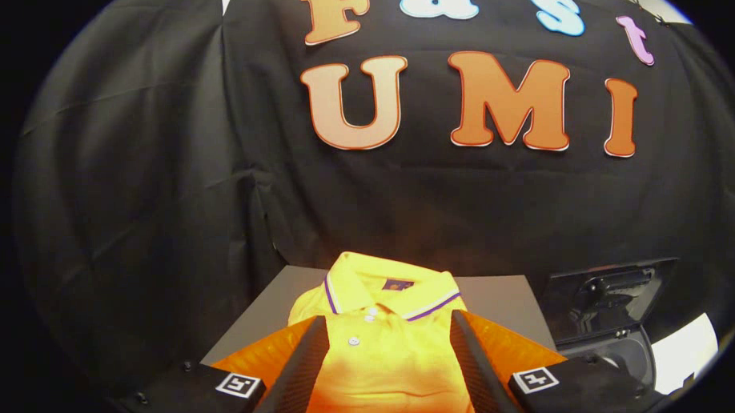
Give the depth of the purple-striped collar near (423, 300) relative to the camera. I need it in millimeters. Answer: 309 millimeters.
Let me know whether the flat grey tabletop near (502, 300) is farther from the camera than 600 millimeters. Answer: No.
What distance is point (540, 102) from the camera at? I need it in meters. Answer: 0.57 meters.
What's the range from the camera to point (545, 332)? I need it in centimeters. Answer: 24 centimeters.
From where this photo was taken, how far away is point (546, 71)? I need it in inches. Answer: 21 inches.
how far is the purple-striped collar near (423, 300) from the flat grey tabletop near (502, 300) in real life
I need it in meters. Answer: 0.13 meters.
